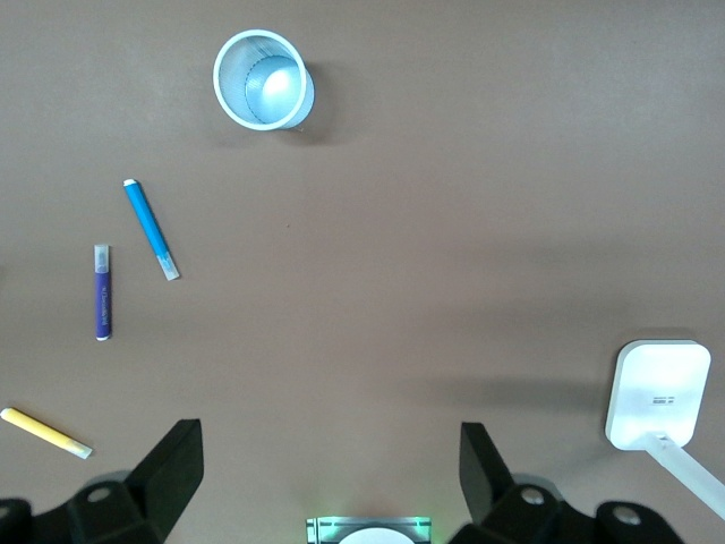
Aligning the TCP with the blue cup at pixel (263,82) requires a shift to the left.
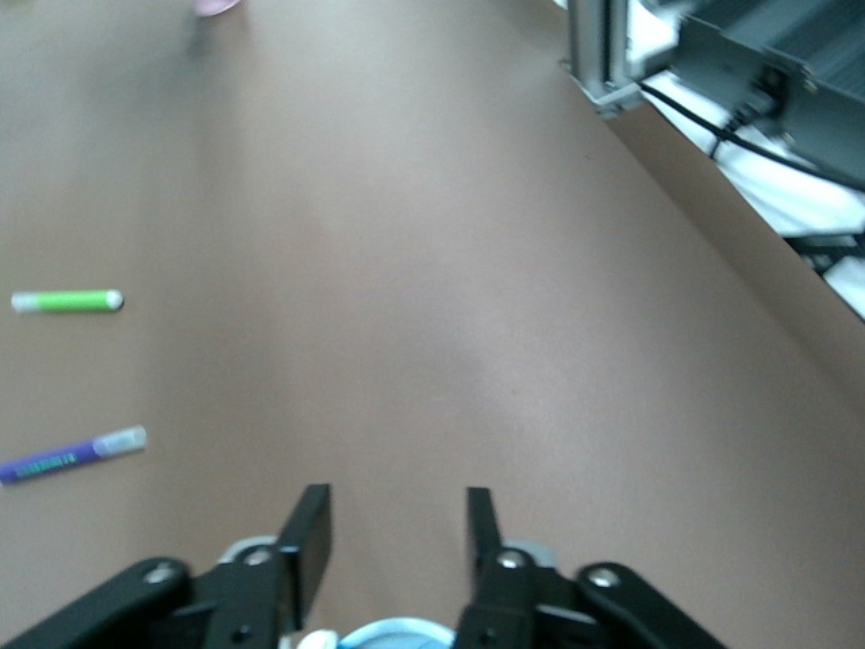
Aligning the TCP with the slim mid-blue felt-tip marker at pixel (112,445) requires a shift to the left.
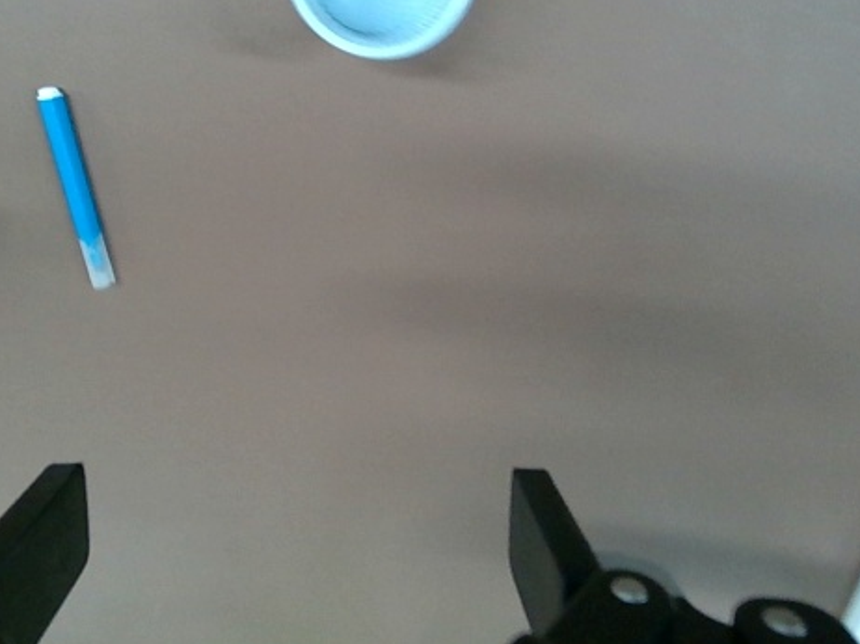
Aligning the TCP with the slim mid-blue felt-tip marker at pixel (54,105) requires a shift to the left.
